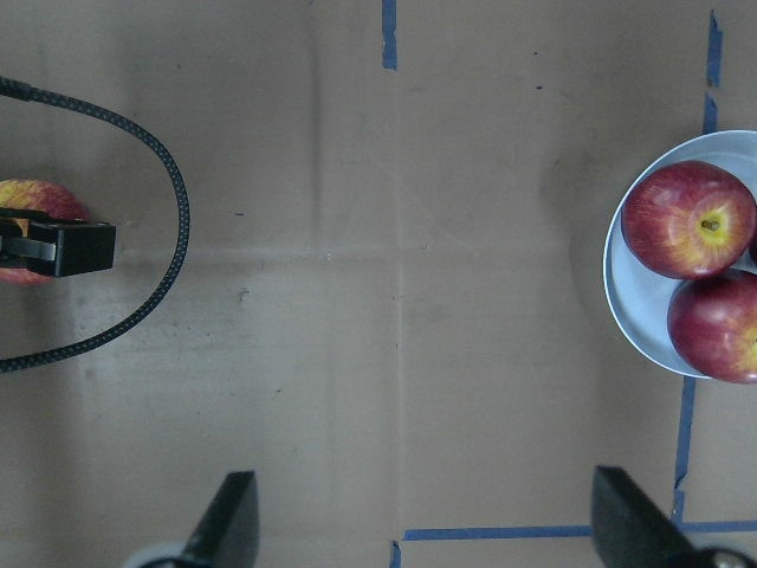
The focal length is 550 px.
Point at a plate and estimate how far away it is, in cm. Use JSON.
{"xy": [636, 290], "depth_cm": 41.1}
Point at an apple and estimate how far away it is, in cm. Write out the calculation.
Pixel: (690, 215)
Edge pixels: (647, 178), (732, 263)
Size in pixels = sqrt((732 - 647)^2 + (263 - 178)^2) = 120 px
Actual size: about 7.6 cm
Depth = focal length * actual size / size in pixels = 550 * 7.6 / 120 = 34.8 cm
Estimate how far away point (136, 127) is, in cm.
39.4
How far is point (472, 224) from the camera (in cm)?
41.1
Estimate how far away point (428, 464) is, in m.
0.444
